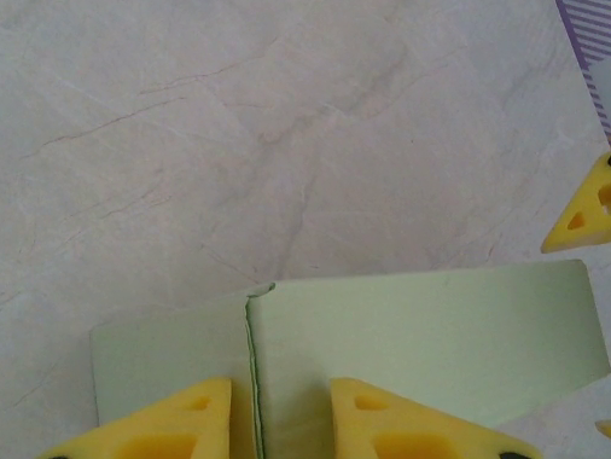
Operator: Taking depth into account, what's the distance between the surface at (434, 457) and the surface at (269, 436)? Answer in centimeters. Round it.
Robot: 3 centimeters
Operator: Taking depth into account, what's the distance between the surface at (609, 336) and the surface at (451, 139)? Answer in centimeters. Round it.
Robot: 25 centimeters
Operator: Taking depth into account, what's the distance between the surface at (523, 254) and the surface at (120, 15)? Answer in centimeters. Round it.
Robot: 31 centimeters
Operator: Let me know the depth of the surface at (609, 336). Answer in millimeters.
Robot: 432 millimeters
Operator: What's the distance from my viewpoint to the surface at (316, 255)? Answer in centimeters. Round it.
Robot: 23 centimeters
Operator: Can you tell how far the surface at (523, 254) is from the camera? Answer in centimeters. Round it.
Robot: 36 centimeters
